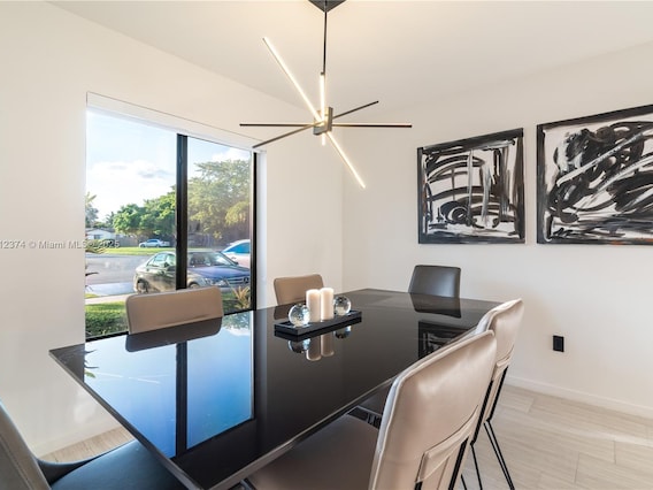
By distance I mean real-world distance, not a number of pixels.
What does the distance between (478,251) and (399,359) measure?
2.17 metres

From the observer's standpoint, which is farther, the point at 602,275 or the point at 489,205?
the point at 489,205

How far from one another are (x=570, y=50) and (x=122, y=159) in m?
3.33

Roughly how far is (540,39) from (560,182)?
103 centimetres

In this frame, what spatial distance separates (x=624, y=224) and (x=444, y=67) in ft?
5.80

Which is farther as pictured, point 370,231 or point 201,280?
point 370,231

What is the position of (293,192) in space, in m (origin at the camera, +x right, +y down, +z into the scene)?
(-0.33, -0.54, 3.46)

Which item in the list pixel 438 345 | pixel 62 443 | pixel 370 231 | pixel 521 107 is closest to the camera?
pixel 438 345

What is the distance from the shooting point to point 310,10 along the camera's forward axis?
199cm

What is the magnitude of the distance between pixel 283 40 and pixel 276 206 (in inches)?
56.5

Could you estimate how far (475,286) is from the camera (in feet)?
9.84

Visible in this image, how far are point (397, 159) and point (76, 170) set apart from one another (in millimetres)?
2734

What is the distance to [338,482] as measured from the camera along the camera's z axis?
37.5 inches

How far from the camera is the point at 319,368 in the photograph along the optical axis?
1098 millimetres

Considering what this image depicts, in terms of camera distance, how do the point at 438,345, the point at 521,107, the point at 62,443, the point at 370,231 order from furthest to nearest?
1. the point at 370,231
2. the point at 521,107
3. the point at 62,443
4. the point at 438,345

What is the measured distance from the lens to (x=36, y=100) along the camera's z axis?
6.43 feet

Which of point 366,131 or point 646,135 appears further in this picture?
point 366,131

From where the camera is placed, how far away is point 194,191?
112 inches

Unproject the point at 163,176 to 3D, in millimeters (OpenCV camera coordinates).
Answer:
(-1274, -538, 2670)

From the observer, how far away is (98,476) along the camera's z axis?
1005mm

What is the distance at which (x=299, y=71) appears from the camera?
9.02ft

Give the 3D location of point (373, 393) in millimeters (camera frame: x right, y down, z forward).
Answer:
(133, 421, 935)

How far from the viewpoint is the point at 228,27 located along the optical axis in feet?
7.18
